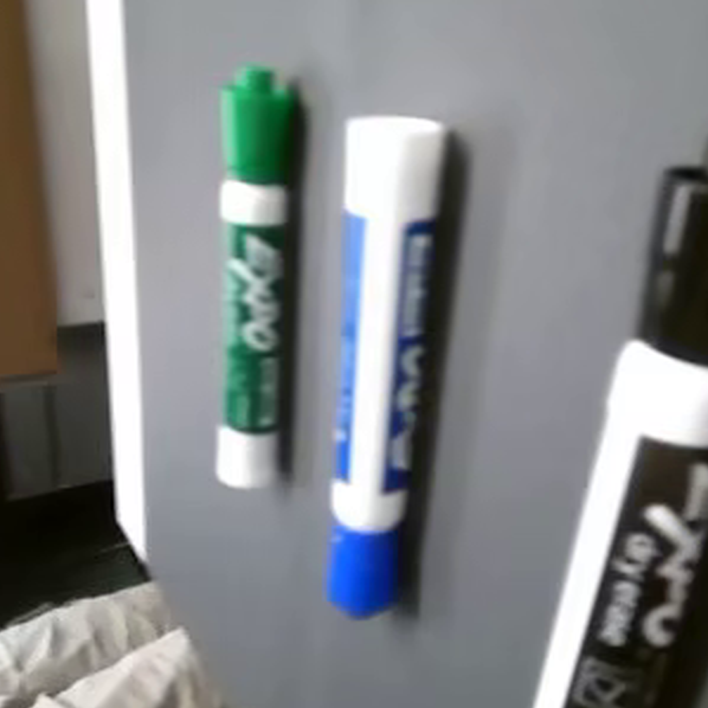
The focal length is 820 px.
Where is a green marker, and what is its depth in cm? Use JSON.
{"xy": [256, 107], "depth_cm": 19.9}
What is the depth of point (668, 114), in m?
0.116
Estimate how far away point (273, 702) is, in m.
0.291
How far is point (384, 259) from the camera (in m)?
0.160
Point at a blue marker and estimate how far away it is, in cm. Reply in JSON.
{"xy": [394, 155], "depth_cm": 15.2}
